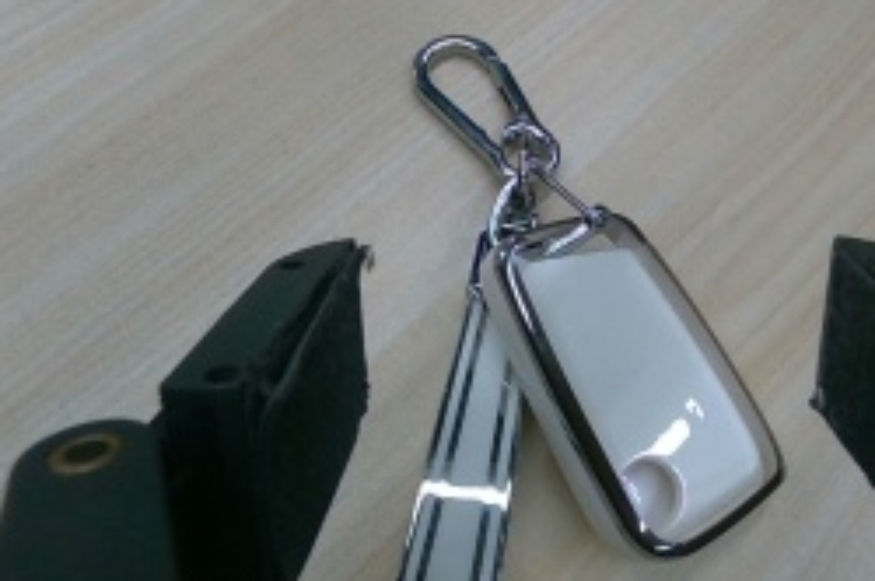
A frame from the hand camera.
Query: Report the point-to-point distance between the carabiner near (523, 134) and the white key fob near (631, 383). Use millimeters.
Result: 66
Query: How wide is the carabiner where the fingers would close on it (millimeters)?
Result: 19
Query: Tell me the distance from the viewpoint to the white key fob near (631, 383). Use millimeters.
Result: 145
Query: How long is the white key fob near (631, 383) (millimeters)?
Result: 67
Query: Say the depth of the carabiner. Use millimeters.
Result: 180
